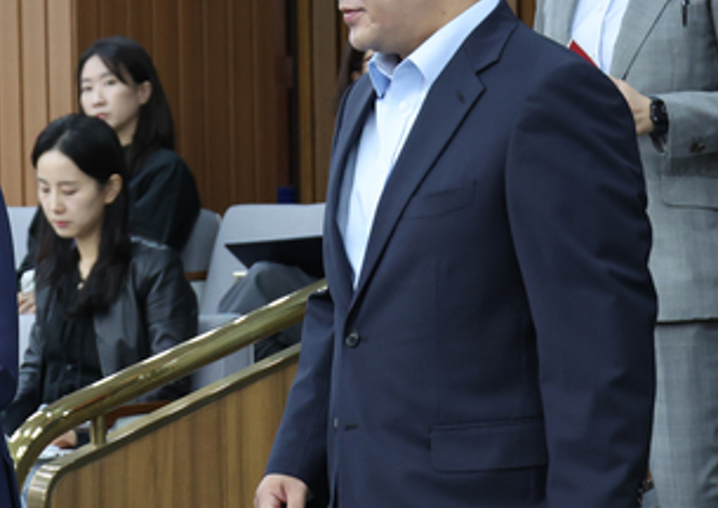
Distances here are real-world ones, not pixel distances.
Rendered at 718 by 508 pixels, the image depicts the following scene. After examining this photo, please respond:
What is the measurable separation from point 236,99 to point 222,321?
89.8 inches

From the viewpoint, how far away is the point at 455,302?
71.4 inches

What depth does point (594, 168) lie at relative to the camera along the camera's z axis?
179 centimetres

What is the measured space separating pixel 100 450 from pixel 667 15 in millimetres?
1195

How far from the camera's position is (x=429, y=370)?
182 cm

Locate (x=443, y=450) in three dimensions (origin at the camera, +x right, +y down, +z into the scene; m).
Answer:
(0.08, 0.20, 1.81)

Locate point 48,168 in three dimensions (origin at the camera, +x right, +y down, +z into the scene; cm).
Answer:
(-73, -20, 425)

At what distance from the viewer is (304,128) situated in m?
7.94

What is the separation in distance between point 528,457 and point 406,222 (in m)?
0.27

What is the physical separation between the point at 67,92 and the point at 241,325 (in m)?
3.04

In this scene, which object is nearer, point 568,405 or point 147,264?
point 568,405

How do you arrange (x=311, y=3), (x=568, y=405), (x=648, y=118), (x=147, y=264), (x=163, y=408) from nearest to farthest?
(x=568, y=405)
(x=648, y=118)
(x=163, y=408)
(x=147, y=264)
(x=311, y=3)

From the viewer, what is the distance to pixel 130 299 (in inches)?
166

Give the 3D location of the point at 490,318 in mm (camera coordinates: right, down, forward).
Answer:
(132, 65, 1817)

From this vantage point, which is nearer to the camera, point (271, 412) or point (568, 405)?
point (568, 405)

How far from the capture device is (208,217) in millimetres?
5590

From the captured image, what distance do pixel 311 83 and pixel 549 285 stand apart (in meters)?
6.22

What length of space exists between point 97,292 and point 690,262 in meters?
1.82

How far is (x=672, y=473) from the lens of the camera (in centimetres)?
284

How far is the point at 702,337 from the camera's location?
2.81 m

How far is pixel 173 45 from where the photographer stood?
20.7 ft

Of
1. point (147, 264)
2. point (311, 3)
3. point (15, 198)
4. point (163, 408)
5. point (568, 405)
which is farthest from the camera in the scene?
point (311, 3)
